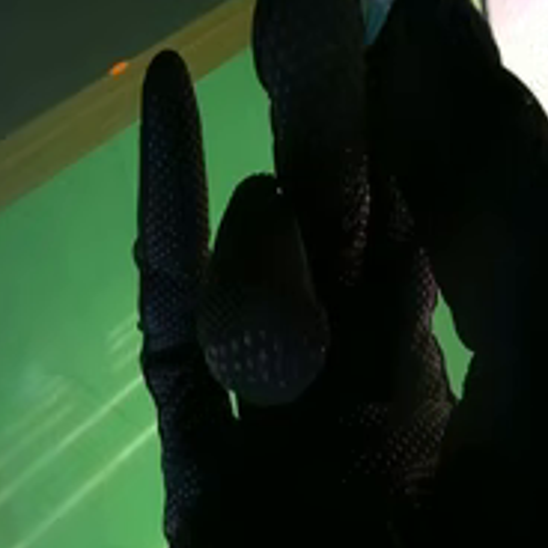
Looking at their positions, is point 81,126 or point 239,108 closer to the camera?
point 81,126

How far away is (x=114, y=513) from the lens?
74.6 centimetres

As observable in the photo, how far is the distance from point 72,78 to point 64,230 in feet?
1.72

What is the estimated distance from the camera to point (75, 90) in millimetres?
242

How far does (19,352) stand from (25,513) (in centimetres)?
18.9

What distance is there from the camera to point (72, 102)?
9.80 inches

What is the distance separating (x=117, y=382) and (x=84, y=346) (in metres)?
0.07

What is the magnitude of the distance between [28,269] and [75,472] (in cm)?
24.9

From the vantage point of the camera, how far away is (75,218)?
2.240ft

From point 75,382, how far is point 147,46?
59.1 cm

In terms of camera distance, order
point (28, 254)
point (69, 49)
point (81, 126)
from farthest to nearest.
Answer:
point (28, 254)
point (81, 126)
point (69, 49)

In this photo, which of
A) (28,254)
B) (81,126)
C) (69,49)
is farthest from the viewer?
(28,254)

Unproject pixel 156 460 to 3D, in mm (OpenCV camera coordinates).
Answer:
(-259, 232, 757)

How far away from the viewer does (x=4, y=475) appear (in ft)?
2.26

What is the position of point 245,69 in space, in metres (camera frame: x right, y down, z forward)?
(-0.062, -0.255, 0.755)

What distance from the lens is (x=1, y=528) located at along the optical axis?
2.284 feet

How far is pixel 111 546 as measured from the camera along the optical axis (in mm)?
749

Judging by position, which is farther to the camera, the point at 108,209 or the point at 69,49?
the point at 108,209

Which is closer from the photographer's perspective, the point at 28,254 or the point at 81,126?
the point at 81,126

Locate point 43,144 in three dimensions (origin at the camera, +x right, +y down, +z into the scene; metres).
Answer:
(-0.177, -0.056, 0.269)

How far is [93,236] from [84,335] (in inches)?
4.49

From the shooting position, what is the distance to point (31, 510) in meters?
0.71

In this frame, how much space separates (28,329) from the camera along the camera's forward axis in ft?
2.22
